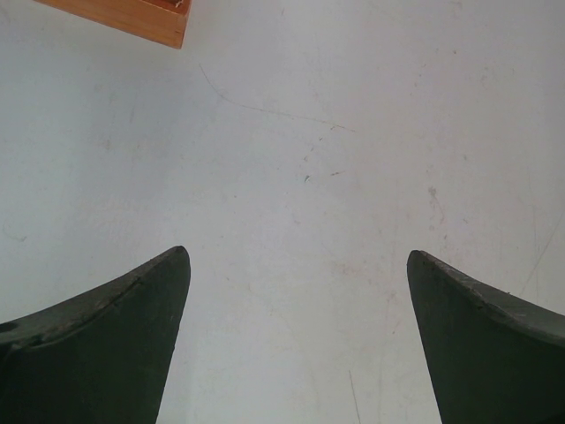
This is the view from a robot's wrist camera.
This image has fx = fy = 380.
How far does the camera sit from the spot at pixel (x=365, y=398)?
=> ~35.8 cm.
camera to the spot at pixel (x=383, y=219) distance pls
=> ~39.0 cm.
Which one's further back, the spot at pixel (x=227, y=98) or the spot at pixel (x=481, y=110)?
=> The spot at pixel (x=481, y=110).
Kindly provide the distance between the spot at pixel (x=419, y=26) and the spot at pixel (x=481, y=110).
=> ~12.9 cm.
If I'm looking through this camera, how far away is the spot at pixel (x=419, y=26)?
=> ~44.4 cm.
How far away from the viewer does the spot at pixel (x=386, y=205) sit?
=> ~39.3 cm.
Give the 3D distance separating the spot at pixel (x=365, y=398) and the spot at pixel (x=383, y=219).
=> ~17.6 cm.
